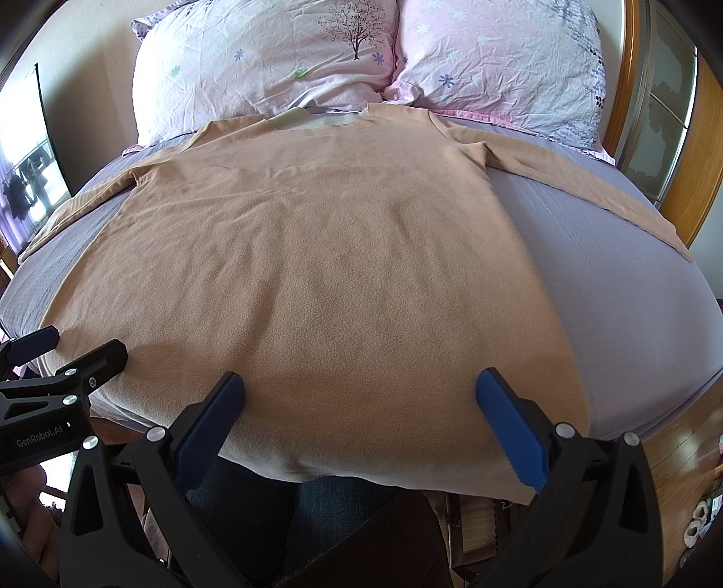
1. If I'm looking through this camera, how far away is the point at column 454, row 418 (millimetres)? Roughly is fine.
~96 millimeters
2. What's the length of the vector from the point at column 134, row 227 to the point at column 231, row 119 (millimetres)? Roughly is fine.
~276 millimeters
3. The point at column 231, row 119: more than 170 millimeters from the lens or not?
Yes
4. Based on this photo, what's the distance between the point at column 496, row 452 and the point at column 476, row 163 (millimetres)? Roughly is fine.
~240 millimeters
